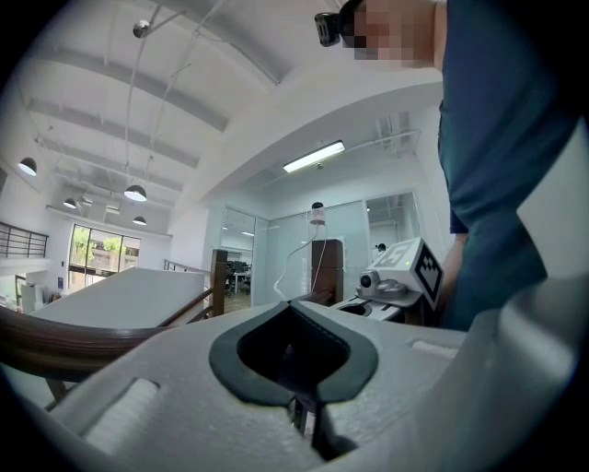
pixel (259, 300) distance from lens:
11.0 ft.
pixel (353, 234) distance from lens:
8.3 ft.
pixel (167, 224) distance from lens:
16.4 ft.
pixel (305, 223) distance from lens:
10.4 ft.
